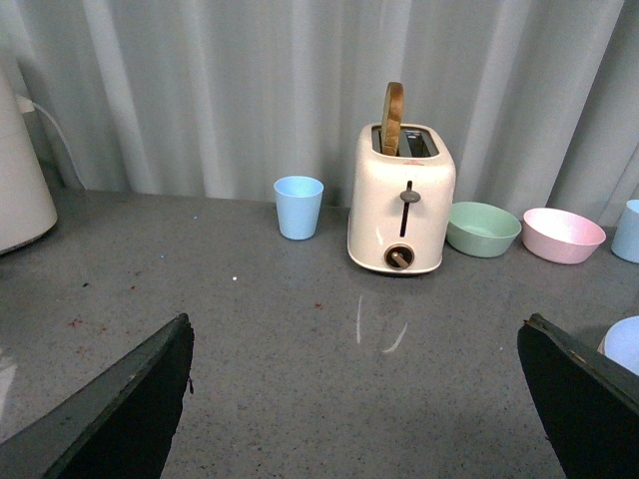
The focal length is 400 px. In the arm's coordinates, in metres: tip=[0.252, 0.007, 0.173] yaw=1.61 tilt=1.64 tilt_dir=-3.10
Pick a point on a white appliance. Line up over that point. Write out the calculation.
White appliance: pixel (402, 192)
Going straight down, the gripper lands: below the picture
Error right in the picture ≈ 0.096 m
Error up in the picture ≈ 0.375 m
Picture right, in the arm's axes = (cos(yaw), sin(yaw)) = (cos(1.61), sin(1.61)) = (-0.039, 0.999)
Picture up, in the arm's axes = (-sin(yaw), cos(yaw)) = (-0.999, -0.039)
Move = error right × picture right + error up × picture up = 0.096 × (-0.039, 0.999) + 0.375 × (-0.999, -0.039) = (-0.378, 0.081) m
Goal = tip + move = (0.252, 0.007) + (-0.378, 0.081) = (-0.126, 0.088) m
Distance to move = √((-0.378)² + 0.081²) = 0.387 m
Lined up already (within 0.02 m)? 0.387 ≥ 0.02, so no
